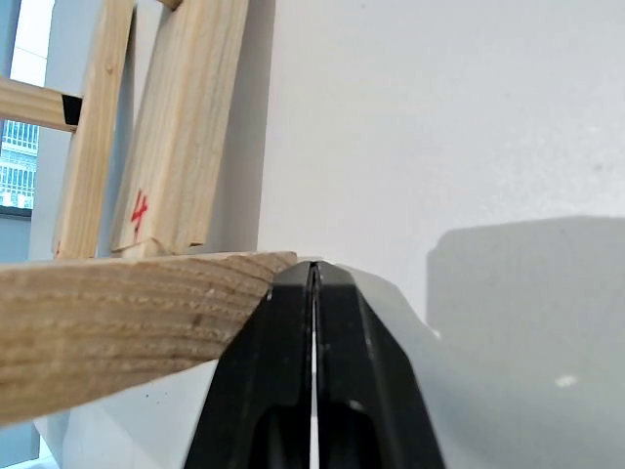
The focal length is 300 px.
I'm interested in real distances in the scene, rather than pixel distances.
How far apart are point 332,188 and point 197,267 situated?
5.5 centimetres

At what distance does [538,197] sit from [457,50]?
4.8 centimetres

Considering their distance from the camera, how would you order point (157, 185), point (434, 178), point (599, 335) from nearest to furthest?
1. point (599, 335)
2. point (434, 178)
3. point (157, 185)

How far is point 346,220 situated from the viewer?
0.105 metres

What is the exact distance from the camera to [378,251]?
9.7 centimetres

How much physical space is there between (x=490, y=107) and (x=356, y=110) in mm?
42

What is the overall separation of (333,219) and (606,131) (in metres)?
0.073

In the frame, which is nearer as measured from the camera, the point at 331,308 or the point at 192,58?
the point at 331,308

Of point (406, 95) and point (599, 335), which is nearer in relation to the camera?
point (599, 335)

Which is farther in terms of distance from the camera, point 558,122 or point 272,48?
point 272,48

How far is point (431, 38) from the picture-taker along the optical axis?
89 millimetres

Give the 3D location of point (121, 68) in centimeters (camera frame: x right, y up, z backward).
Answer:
(-14.5, 13.9, -22.4)

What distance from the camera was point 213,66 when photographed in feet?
0.396

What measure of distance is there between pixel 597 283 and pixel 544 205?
0.020m

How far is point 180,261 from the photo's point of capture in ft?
0.257

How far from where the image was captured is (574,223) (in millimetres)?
67

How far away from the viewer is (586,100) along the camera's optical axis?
6.6 cm

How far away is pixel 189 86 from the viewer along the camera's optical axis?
115 millimetres

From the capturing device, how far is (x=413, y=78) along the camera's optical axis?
92 mm

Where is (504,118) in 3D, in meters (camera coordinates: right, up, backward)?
(0.049, 0.034, -0.076)

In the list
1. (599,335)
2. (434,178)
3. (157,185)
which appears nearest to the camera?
(599,335)

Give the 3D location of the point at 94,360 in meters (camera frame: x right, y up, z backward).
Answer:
(-0.049, -0.024, -0.067)

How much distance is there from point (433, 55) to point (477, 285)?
0.068 m
